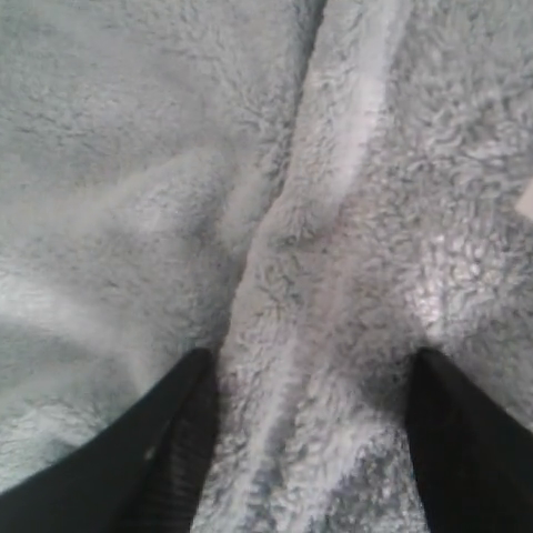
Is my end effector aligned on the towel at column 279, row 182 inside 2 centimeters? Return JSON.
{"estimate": false}
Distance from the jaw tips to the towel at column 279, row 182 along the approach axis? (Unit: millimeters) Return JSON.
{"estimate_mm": 28}
